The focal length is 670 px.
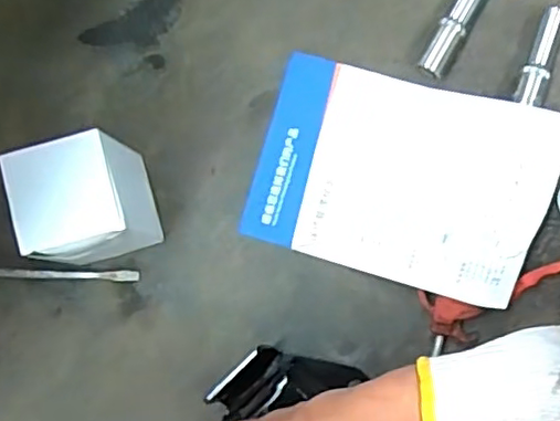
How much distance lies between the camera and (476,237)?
45.1cm

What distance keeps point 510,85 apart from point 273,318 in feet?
0.77

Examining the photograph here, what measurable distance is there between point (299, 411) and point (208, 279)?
0.608 ft

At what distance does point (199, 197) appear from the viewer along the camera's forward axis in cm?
51.2

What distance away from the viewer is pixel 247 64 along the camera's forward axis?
51.4cm

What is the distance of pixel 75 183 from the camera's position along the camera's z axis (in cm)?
48.2

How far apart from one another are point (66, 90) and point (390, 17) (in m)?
0.25

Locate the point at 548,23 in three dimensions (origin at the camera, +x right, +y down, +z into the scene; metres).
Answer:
(0.184, -0.126, 0.456)

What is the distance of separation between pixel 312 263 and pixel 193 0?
0.704 ft

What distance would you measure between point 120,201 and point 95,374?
0.455 ft

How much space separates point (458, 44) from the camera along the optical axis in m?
0.48

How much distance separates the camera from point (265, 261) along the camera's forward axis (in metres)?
0.49

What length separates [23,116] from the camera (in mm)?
545

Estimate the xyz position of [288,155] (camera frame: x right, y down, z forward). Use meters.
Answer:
(0.009, -0.039, 0.503)

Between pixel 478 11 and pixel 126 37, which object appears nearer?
pixel 478 11

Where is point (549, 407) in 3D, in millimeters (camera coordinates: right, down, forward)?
(126, 92, 296)

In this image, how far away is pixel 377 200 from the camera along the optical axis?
48.5cm

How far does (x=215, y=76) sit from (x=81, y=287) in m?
0.19

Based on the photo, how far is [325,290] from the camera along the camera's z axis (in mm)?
485

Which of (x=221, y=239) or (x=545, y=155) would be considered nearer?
(x=545, y=155)

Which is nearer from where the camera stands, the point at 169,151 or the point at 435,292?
the point at 435,292
